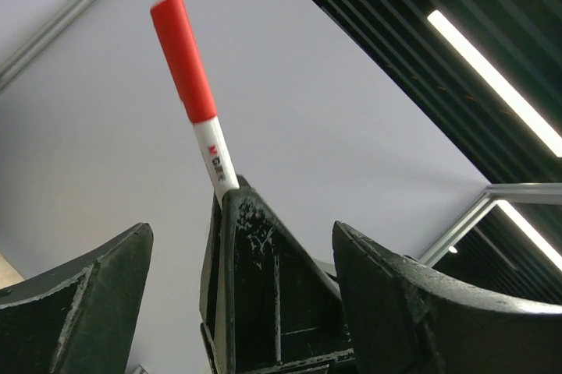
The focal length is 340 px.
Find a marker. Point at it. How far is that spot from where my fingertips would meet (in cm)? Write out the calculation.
Where the fingertips would meet: pixel (241, 231), depth ≈ 14.9 cm
Marker: pixel (174, 33), depth ≈ 11.0 cm
Forward = object depth − fingertip depth = 11.0 − 14.9 = -3.9 cm
Right of the fingertips ≈ -2.2 cm
Down from the fingertips ≈ -7.0 cm
Distance = √(forward² + right² + down²) = √((-3.9)² + (-2.2)² + (-7.0)²) = 8.3 cm
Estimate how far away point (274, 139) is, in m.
0.81
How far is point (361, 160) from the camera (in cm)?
81.0
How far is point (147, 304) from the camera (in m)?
0.81
